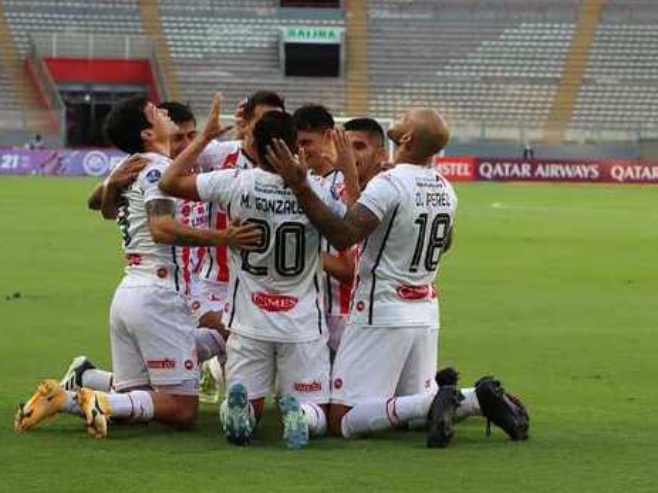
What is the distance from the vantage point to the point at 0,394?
10.7 metres

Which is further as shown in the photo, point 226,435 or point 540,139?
point 540,139

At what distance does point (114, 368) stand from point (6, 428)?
74cm

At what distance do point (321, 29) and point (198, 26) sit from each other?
4.67 meters

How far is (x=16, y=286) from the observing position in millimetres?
18693

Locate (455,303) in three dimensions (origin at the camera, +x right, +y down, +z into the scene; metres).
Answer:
(1.31, 0.59, 17.87)

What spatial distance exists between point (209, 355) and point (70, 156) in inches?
1854

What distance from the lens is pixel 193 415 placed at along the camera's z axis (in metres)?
9.35

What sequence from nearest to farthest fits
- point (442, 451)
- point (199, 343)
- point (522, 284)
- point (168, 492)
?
point (168, 492) < point (442, 451) < point (199, 343) < point (522, 284)

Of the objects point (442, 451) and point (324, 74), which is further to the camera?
point (324, 74)

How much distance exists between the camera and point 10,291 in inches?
709

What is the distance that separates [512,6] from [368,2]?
18.0 feet

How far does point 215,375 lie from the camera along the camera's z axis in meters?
10.9

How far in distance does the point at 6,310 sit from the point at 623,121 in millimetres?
48982

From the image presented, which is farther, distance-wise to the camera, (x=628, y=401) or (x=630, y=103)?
(x=630, y=103)

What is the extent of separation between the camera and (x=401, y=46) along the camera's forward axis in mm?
64833

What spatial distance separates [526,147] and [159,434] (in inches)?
2028

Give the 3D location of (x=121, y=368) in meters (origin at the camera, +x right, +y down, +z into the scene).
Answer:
(-1.15, 0.68, 9.52)

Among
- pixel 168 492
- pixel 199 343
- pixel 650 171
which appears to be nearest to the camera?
pixel 168 492

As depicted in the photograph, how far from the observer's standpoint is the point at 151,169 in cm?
931

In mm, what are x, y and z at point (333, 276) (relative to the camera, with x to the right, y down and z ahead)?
(25, 174, 10008)

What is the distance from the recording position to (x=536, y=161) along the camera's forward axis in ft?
191

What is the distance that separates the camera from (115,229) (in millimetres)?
29503
